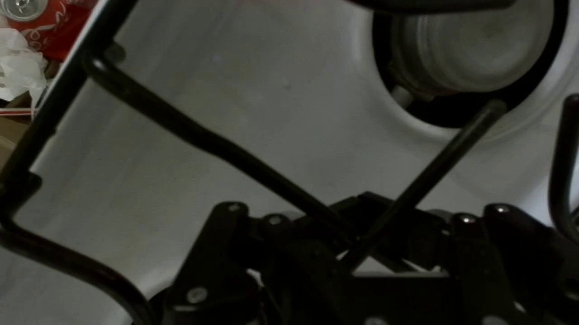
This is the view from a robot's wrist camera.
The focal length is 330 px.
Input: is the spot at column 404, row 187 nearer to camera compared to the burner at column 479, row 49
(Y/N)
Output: N
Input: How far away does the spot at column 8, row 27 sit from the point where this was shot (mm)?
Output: About 317 millimeters from the camera.
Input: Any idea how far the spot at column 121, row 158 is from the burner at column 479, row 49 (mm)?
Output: Approximately 172 millimeters.
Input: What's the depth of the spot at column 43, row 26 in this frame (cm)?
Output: About 31.8 centimeters from the camera.
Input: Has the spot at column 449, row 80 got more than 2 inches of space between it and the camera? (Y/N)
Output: Y
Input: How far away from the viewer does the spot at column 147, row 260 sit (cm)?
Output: The camera is 17.8 centimeters from the spot at column 147, row 260.
